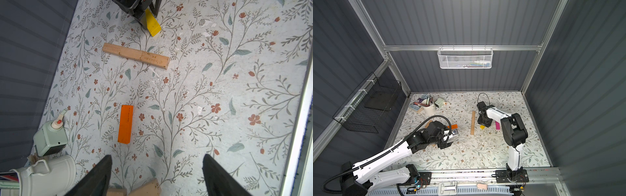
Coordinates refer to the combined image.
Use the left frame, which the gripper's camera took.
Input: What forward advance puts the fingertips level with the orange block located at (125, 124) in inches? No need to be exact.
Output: 6
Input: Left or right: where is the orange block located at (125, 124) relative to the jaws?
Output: left
